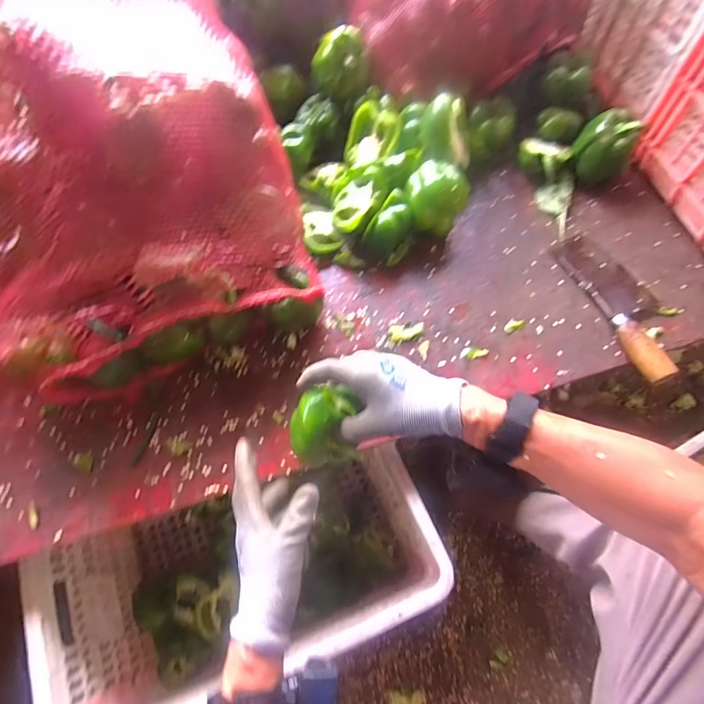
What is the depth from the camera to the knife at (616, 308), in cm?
56.6
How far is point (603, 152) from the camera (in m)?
0.592
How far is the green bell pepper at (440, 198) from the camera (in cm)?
61.7
